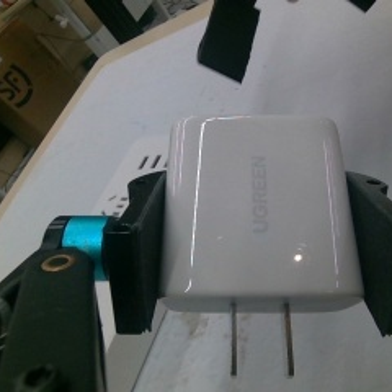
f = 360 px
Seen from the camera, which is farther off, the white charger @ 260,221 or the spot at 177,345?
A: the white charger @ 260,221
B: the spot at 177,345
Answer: B
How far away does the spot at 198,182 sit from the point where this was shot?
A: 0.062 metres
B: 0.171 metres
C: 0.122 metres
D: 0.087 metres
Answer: D
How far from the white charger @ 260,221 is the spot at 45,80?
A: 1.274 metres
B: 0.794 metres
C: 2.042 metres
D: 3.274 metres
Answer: D
